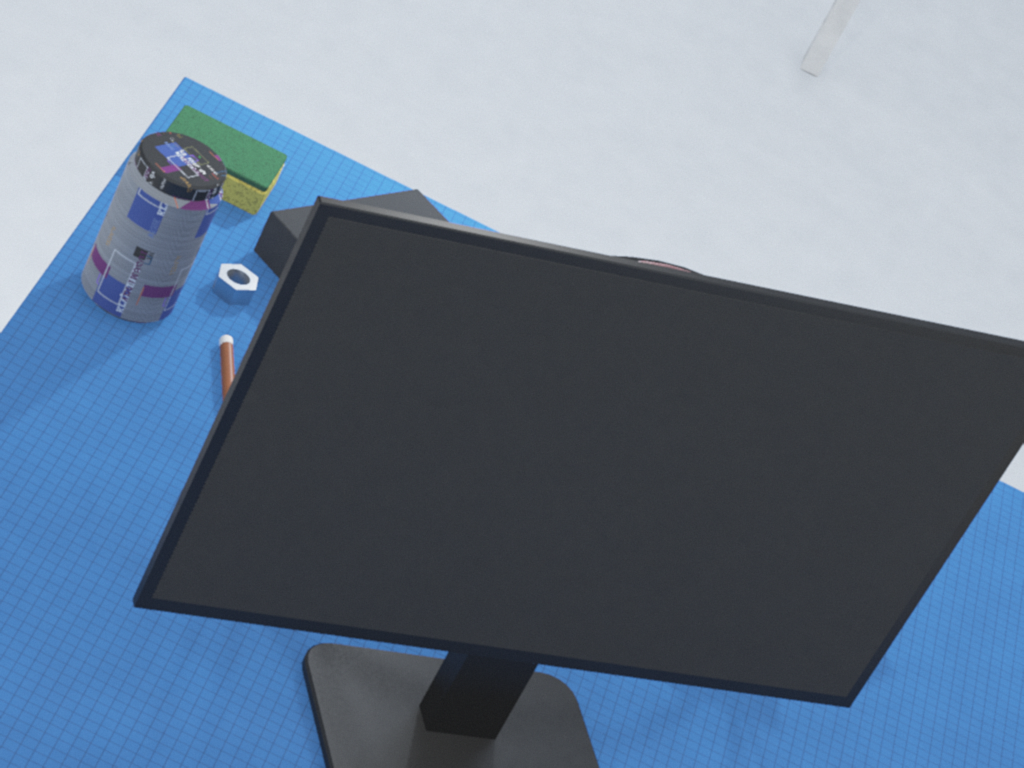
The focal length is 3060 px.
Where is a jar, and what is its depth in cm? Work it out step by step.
Pixel: (154, 227)
Endpoints: (116, 316), (192, 138)
Span in the image = √((192 − 116)² + (316 − 138)²) = 194 px
Actual span ≈ 15.3 cm
Depth = focal length × actual span / span in the image = 3060 × 15.3 / 194 = 241.3 cm
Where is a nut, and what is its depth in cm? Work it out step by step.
Pixel: (235, 284)
Endpoints: (216, 276), (253, 293)
Span in the image = √((253 − 216)² + (293 − 276)²) = 41 px
Actual span ≈ 3.3 cm
Depth = focal length × actual span / span in the image = 3060 × 3.3 / 41 = 246.3 cm
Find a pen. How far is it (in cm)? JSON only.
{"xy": [226, 363], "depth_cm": 241.5}
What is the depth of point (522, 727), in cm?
222.0
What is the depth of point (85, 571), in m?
2.173
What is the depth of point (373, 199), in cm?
262.4
